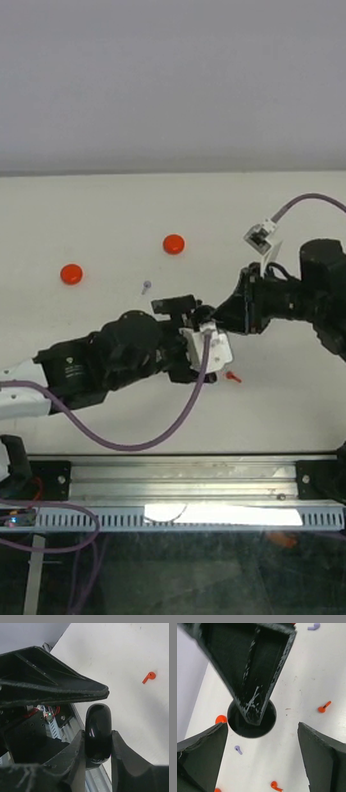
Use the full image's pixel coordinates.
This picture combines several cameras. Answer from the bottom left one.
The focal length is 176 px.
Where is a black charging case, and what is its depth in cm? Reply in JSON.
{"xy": [98, 722], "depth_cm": 12.6}
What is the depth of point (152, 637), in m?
0.399
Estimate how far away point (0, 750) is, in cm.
17.8
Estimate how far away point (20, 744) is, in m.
0.182
